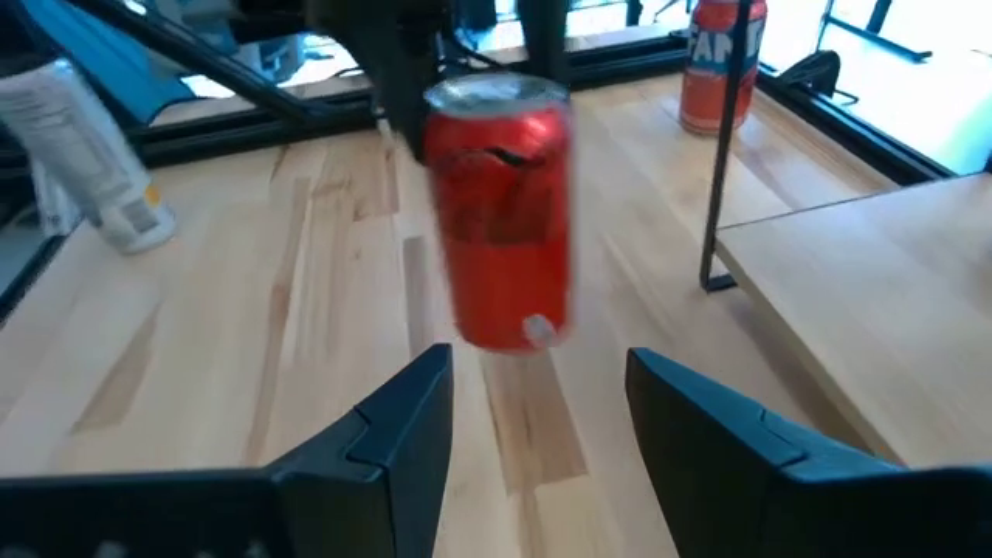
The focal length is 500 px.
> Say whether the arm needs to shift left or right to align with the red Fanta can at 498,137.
left
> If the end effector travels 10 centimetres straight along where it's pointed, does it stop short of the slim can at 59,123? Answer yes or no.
yes
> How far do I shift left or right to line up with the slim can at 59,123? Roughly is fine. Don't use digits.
thirty-four centimetres to the left
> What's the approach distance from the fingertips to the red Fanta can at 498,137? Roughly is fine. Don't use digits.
ten centimetres
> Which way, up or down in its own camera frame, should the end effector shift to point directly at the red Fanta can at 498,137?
up
